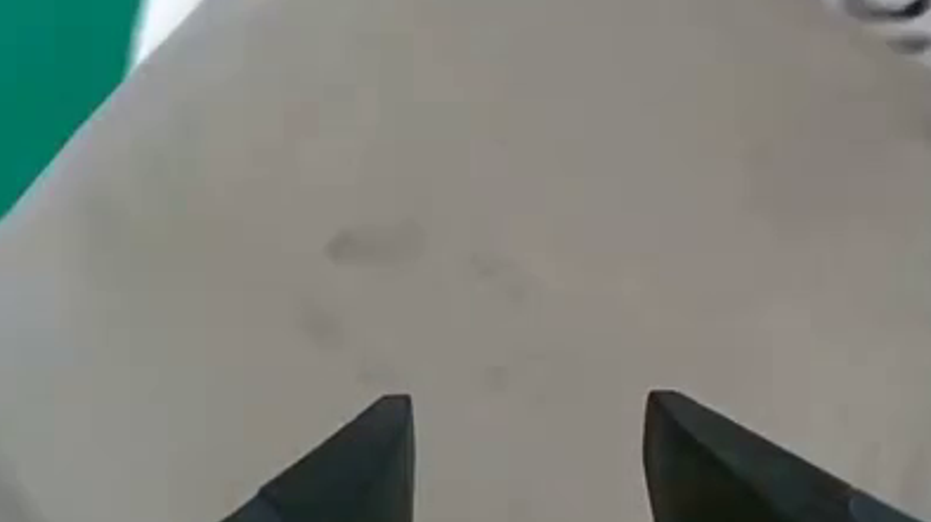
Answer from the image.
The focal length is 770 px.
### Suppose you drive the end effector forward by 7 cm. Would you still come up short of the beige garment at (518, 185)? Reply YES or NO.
YES.

